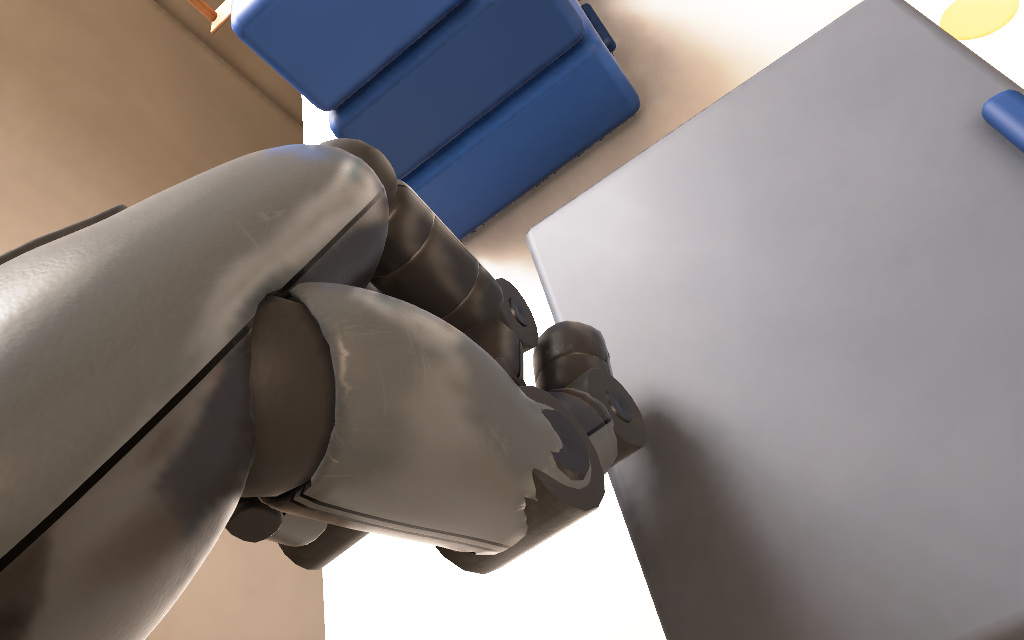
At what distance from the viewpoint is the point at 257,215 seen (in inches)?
3.71

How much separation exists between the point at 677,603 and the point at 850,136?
115 mm

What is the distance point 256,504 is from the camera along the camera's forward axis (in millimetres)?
130

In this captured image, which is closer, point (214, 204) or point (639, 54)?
point (214, 204)

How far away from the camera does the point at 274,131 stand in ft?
6.85

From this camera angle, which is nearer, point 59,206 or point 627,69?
point 627,69

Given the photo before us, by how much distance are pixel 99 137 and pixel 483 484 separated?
160.0 centimetres

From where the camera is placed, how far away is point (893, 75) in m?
0.18

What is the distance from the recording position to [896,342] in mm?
148

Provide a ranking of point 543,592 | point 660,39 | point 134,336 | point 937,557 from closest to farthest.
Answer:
point 134,336 < point 937,557 < point 543,592 < point 660,39

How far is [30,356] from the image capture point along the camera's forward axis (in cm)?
6.2

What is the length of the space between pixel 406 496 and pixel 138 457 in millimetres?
37

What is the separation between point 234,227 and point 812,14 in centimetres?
36.7

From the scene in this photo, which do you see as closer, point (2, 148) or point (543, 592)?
point (543, 592)

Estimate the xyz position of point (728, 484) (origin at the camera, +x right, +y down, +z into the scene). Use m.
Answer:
(0.045, 0.034, 0.154)

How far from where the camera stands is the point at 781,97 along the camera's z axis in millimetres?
197

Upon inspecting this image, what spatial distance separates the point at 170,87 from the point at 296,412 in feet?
6.33

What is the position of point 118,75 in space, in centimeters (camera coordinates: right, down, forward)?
(-84.6, -52.6, 160.7)

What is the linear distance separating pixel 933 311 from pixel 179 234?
5.37 inches

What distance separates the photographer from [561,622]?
294mm

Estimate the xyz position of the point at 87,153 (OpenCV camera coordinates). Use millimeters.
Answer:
(-787, -309, 1386)

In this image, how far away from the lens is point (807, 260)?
16.9 centimetres

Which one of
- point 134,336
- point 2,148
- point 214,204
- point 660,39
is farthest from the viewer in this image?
point 2,148
